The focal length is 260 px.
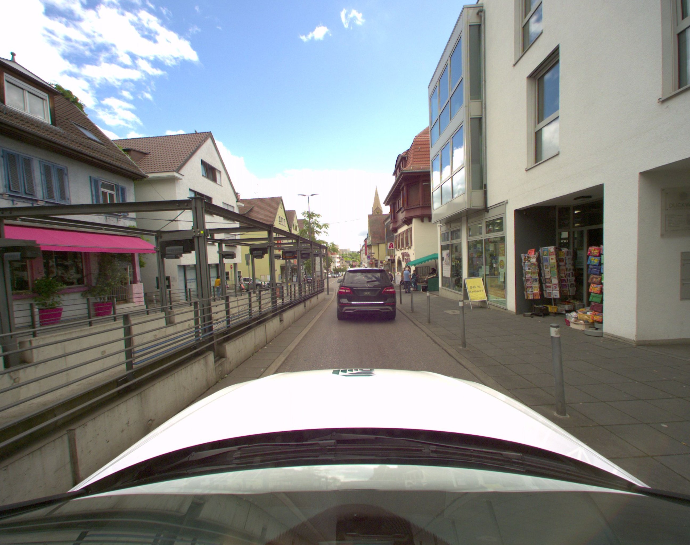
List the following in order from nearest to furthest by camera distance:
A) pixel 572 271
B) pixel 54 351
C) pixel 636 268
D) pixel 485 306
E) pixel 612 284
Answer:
pixel 54 351
pixel 636 268
pixel 612 284
pixel 572 271
pixel 485 306

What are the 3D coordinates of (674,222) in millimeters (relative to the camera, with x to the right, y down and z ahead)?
(5569, -818, 4434)

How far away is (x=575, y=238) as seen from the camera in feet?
24.8

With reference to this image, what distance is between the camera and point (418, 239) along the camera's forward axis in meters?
20.3

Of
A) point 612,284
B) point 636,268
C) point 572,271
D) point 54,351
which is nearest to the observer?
point 54,351

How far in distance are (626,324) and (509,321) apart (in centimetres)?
241

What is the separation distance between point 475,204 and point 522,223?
1980mm

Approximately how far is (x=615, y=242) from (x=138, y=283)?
19158 millimetres

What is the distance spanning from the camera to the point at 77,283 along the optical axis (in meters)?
11.6

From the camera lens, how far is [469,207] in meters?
9.21

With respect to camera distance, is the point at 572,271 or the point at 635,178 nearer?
the point at 635,178

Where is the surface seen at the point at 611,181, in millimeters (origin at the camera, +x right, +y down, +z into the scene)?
(4831, -1630, 4774)

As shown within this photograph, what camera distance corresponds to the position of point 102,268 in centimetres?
1172

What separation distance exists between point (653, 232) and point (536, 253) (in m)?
2.82

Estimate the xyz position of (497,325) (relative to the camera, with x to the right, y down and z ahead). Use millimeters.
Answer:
(3775, 1362, 6580)

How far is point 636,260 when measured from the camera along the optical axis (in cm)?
446

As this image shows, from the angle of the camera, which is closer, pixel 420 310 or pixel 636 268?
pixel 636 268

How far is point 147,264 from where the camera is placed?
57.1 ft

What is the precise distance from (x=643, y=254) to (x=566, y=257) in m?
3.08

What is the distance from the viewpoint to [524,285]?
7.43m

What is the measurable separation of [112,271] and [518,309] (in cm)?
1686

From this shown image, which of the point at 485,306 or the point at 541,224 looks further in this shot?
the point at 485,306

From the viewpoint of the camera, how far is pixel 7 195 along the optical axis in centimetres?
903
